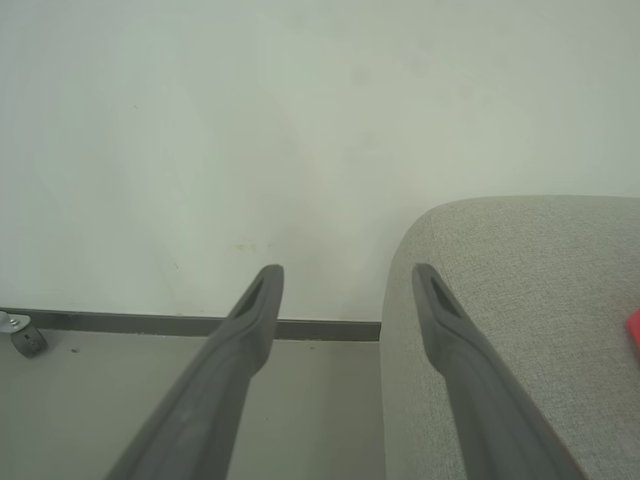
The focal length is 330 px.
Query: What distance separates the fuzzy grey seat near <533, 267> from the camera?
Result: 0.235 meters
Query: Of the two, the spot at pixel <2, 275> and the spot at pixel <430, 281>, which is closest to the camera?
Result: the spot at pixel <430, 281>
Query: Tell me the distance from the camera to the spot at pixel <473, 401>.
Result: 0.063 meters
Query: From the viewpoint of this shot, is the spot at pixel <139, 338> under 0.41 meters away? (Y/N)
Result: N
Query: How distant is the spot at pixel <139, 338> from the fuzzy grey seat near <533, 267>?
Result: 0.685 meters
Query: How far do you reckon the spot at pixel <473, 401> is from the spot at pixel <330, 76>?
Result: 0.409 meters
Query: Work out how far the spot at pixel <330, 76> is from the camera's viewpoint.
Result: 0.403 meters
